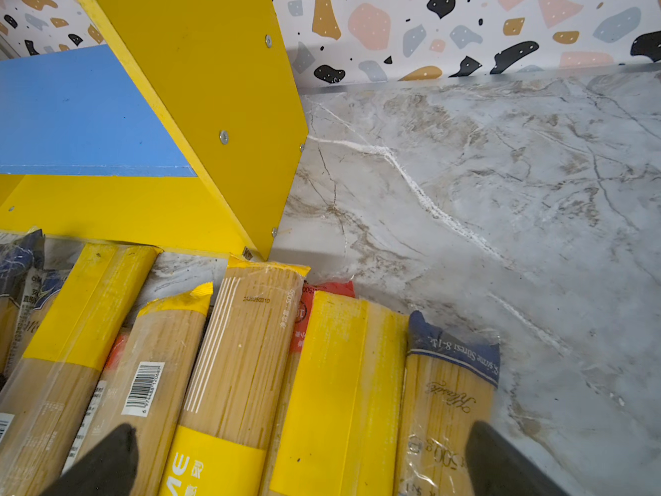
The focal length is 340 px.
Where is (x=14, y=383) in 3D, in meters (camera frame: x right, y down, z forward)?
(-0.301, 0.121, 0.295)

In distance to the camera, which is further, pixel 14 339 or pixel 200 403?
pixel 14 339

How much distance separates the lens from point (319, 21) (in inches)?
18.44

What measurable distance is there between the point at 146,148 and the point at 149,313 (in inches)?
5.50

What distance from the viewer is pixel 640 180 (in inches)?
13.25

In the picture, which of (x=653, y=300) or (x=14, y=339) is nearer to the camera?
(x=653, y=300)

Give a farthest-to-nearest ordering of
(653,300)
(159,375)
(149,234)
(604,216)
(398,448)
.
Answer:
(149,234) > (604,216) > (653,300) > (159,375) > (398,448)

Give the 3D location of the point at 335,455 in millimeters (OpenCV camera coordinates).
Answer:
(2, 130, 227)

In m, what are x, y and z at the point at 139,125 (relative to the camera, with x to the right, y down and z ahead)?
(-0.179, -0.107, 0.300)

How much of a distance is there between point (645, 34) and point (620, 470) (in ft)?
1.428

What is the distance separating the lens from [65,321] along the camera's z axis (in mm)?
330

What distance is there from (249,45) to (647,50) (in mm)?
460

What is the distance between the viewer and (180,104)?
0.223m

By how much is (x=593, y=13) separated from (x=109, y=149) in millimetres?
536

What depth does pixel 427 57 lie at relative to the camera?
478 mm

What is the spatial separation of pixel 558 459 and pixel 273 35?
16.36 inches

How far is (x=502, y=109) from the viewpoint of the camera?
41.6 cm

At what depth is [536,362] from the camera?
0.275 meters

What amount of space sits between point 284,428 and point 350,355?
69mm

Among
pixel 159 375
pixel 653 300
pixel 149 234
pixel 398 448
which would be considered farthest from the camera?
pixel 149 234

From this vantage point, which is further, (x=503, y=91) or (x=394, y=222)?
(x=503, y=91)

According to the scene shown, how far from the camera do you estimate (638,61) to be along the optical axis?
0.433 m

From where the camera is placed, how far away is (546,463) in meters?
0.243
